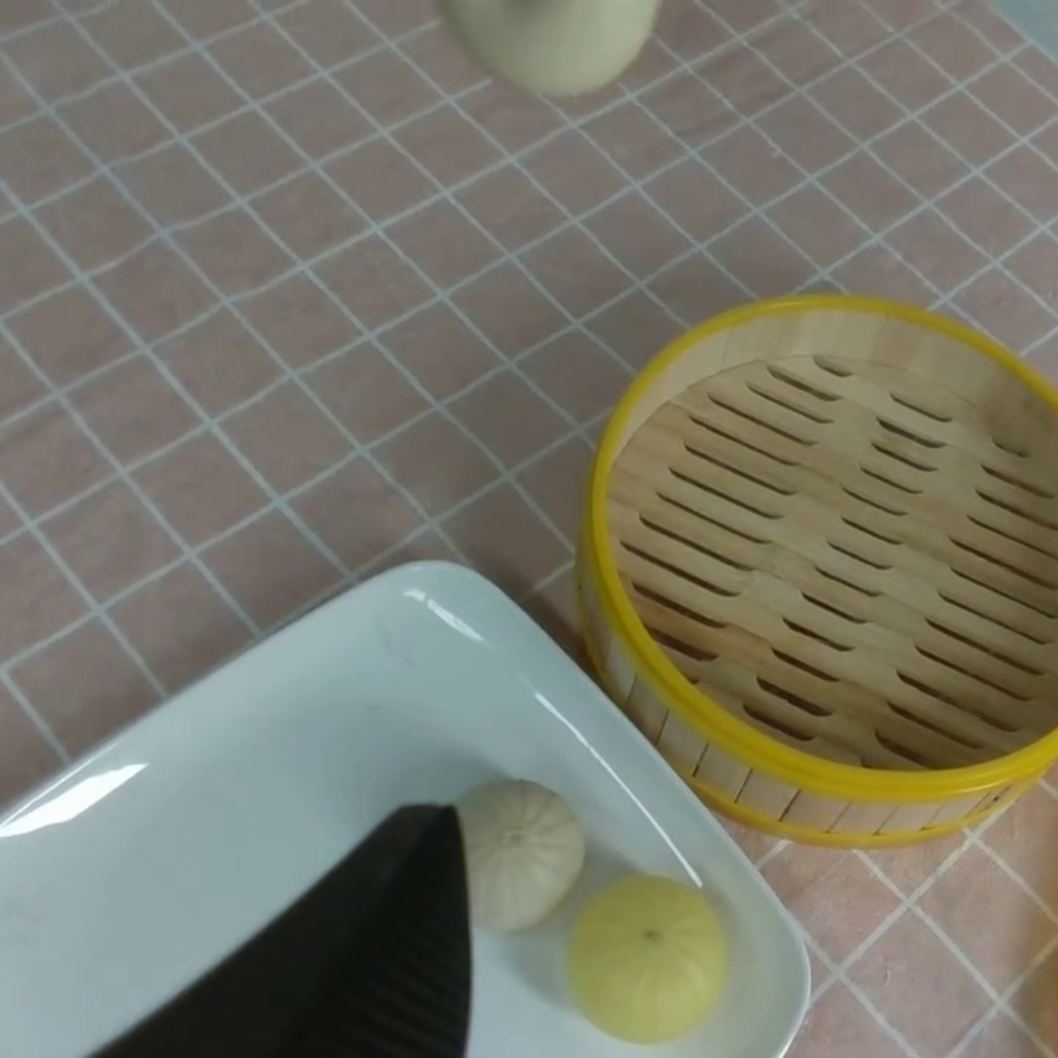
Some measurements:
Ignore everything else; how wide is the basket seen at x=860, y=560? Tell me briefly.
Answer:
The width across the basket seen at x=860, y=560 works out to 224 mm.
The basket seen at x=860, y=560 is how far from the camera? Tell me briefly.
Answer:
Along the camera's viewing axis, the basket seen at x=860, y=560 is 560 mm out.
